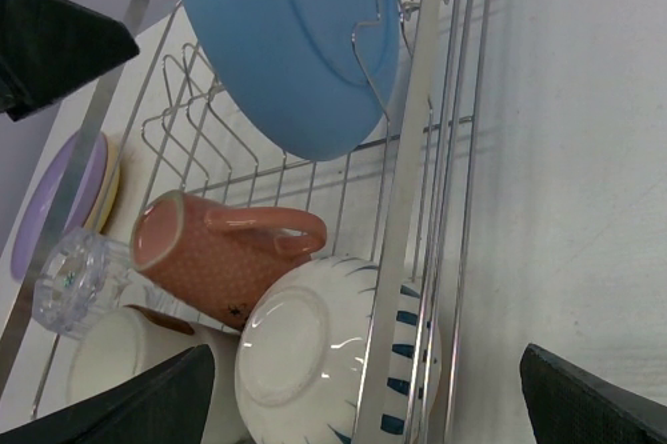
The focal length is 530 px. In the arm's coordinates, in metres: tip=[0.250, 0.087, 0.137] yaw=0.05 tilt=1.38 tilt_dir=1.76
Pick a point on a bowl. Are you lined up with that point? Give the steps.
Bowl: at (299, 362)
Going straight down, the gripper lands at: (526, 413)
Error right in the image ≈ -0.068 m
Error up in the image ≈ 0.017 m
Image right, in the arm's axes = (cos(yaw), sin(yaw)) = (cos(0.05), sin(0.05)) = (0.999, 0.050)
Image up, in the arm's axes = (-sin(yaw), cos(yaw)) = (-0.050, 0.999)
Move = error right × image right + error up × image up = -0.068 × (0.999, 0.050) + 0.017 × (-0.050, 0.999) = (-0.069, 0.014) m
Goal = tip + move = (0.250, 0.087) + (-0.069, 0.014) = (0.181, 0.101) m
Distance to move = √((-0.069)² + 0.014²) = 0.070 m
Lined up (within 0.02 m)? 0.070 ≥ 0.02, so no
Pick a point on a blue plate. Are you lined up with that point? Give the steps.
Blue plate: at (275, 14)
Going straight down, the gripper lands at: (526, 413)
Error right in the image ≈ -0.037 m
Error up in the image ≈ 0.152 m
Image right, in the arm's axes = (cos(yaw), sin(yaw)) = (cos(0.05), sin(0.05)) = (0.999, 0.050)
Image up, in the arm's axes = (-sin(yaw), cos(yaw)) = (-0.050, 0.999)
Move = error right × image right + error up × image up = -0.037 × (0.999, 0.050) + 0.152 × (-0.050, 0.999) = (-0.045, 0.150) m
Goal = tip + move = (0.250, 0.087) + (-0.045, 0.150) = (0.205, 0.237) m
Distance to move = √((-0.045)² + 0.150²) = 0.157 m
Lined up (within 0.02 m)? 0.157 ≥ 0.02, so no
